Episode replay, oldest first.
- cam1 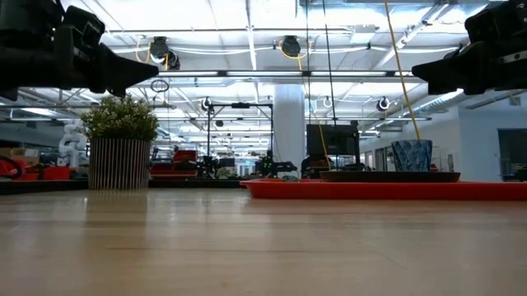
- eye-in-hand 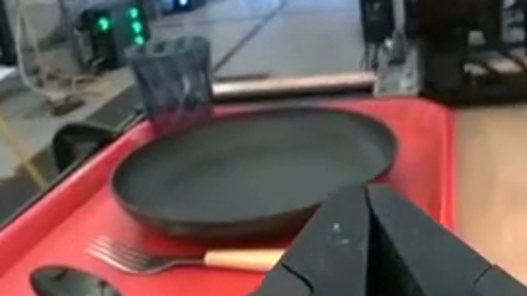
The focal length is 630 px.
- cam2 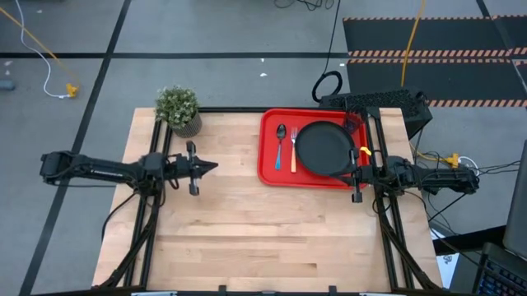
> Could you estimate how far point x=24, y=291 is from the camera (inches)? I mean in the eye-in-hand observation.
approximately 18.8 inches
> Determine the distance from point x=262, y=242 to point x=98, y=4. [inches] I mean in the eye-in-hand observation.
approximately 170.9 inches
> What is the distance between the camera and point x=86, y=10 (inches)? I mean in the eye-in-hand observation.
approximately 175.2 inches
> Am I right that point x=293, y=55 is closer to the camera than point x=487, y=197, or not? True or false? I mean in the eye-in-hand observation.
false
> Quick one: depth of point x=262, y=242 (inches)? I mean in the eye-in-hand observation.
approximately 18.4 inches
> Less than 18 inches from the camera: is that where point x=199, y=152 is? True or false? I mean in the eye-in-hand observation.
false
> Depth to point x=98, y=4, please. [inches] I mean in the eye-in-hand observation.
approximately 177.4 inches
